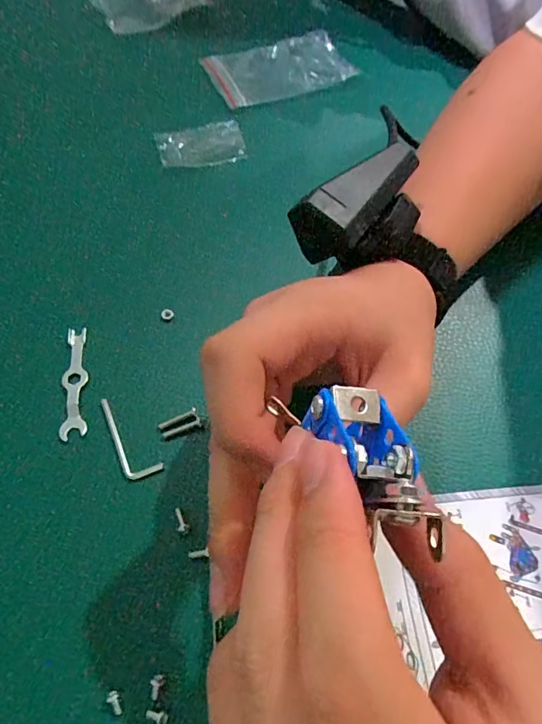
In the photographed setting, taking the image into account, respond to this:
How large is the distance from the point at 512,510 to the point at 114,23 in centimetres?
50.5

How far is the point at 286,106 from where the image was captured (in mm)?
387

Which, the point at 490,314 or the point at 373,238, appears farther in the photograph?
the point at 490,314

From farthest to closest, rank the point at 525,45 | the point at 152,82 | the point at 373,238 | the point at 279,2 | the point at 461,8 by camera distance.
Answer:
the point at 279,2
the point at 152,82
the point at 461,8
the point at 525,45
the point at 373,238

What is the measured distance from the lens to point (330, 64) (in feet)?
1.319

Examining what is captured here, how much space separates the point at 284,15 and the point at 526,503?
75.2 cm

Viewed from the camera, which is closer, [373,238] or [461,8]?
[373,238]

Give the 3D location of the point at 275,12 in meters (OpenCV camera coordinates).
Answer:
(0.006, -0.526, 0.700)

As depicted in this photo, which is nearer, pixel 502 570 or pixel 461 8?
pixel 502 570

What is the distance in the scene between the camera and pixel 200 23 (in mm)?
423

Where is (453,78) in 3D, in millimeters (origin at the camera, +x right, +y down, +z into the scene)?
(160, -249, 409)

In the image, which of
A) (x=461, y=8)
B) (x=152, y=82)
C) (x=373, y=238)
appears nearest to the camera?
(x=373, y=238)

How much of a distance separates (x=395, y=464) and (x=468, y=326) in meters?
0.212

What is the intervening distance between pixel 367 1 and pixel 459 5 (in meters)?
0.106

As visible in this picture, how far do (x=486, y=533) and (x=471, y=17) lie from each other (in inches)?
16.53

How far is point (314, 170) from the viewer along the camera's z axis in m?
0.396

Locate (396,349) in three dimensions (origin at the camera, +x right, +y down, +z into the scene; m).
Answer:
(0.050, -0.005, 0.185)

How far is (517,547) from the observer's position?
0.745ft

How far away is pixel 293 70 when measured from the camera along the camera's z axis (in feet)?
1.312

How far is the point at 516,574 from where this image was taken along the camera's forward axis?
0.727 feet

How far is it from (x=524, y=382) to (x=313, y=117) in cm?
26.7

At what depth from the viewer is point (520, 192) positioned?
313mm

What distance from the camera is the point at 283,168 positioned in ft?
1.283
